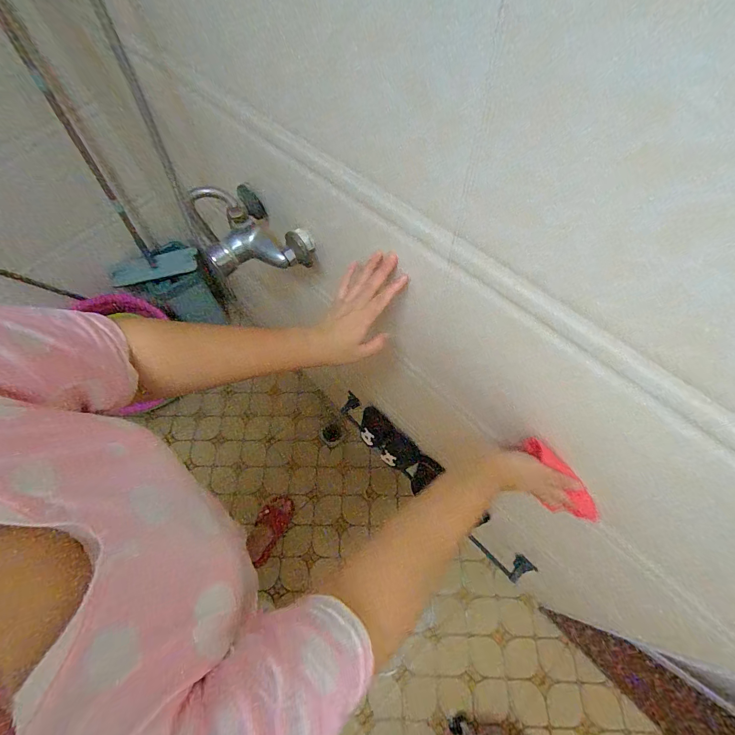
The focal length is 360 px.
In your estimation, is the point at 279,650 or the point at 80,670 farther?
the point at 279,650

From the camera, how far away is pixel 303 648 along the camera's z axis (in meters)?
0.282

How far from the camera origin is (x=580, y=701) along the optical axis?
1.030 m

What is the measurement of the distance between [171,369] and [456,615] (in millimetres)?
1214

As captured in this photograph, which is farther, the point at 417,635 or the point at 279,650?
the point at 417,635

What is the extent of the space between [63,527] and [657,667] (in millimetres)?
1458

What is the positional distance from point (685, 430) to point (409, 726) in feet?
4.022

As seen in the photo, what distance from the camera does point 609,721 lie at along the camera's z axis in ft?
3.317

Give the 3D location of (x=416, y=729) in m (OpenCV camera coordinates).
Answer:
(0.137, 1.024, 1.018)

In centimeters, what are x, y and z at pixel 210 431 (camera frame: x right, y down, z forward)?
(-18.8, 7.7, 42.9)

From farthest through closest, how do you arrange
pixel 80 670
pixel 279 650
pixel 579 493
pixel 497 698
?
1. pixel 497 698
2. pixel 579 493
3. pixel 279 650
4. pixel 80 670

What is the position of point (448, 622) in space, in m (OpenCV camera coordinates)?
(0.261, 0.822, 1.161)

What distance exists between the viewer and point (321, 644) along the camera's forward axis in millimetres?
292

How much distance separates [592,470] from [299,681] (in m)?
0.396

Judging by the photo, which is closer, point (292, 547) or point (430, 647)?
point (292, 547)

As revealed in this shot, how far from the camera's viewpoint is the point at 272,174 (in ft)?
1.875

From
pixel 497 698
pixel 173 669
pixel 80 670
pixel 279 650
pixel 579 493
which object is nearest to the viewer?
pixel 80 670

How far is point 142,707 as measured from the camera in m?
0.192

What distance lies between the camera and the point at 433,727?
1.008 m

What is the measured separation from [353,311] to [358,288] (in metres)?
0.031

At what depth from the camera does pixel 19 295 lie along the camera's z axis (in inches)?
23.97

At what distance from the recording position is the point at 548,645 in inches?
42.70

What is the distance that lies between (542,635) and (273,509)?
1.108 m
